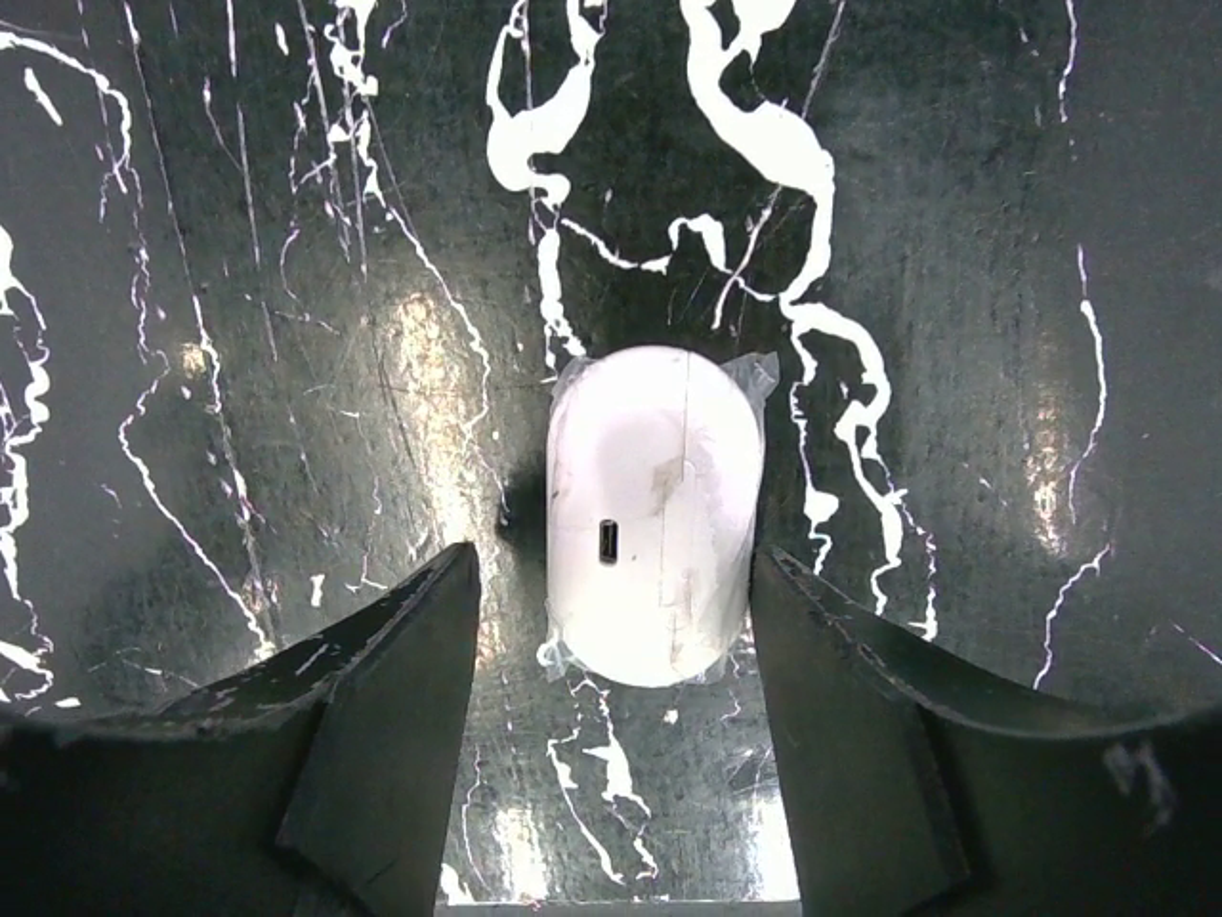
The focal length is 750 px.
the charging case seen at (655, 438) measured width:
3.8 cm
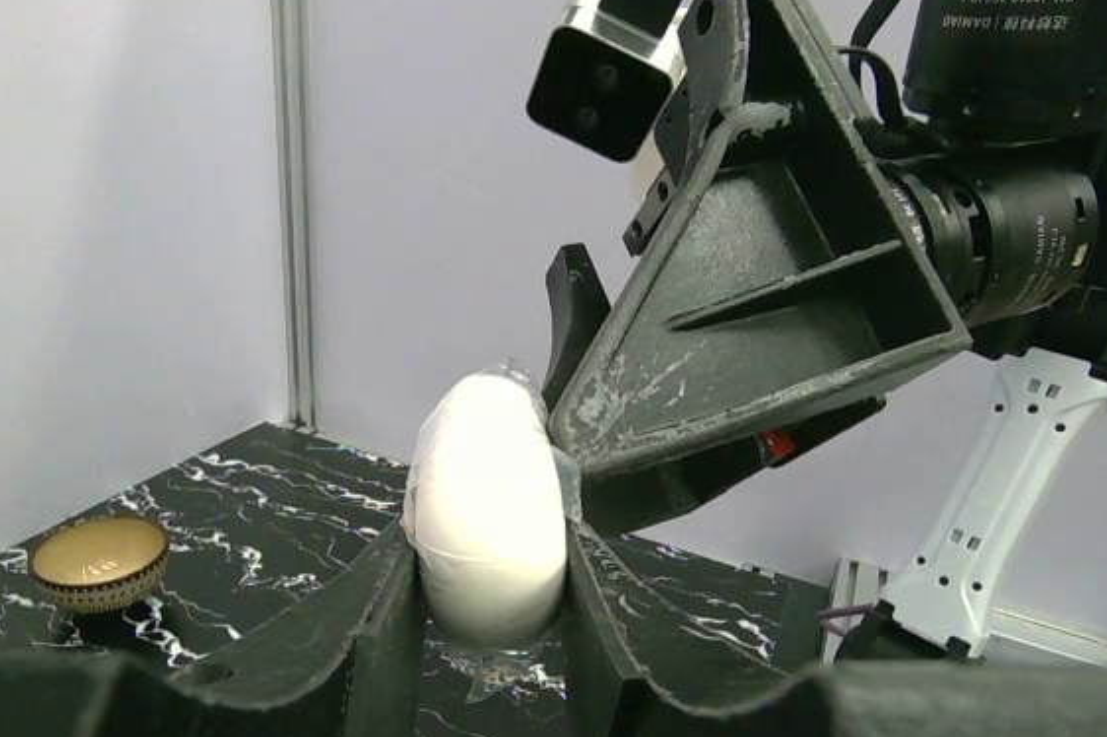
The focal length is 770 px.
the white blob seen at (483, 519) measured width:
2.6 cm
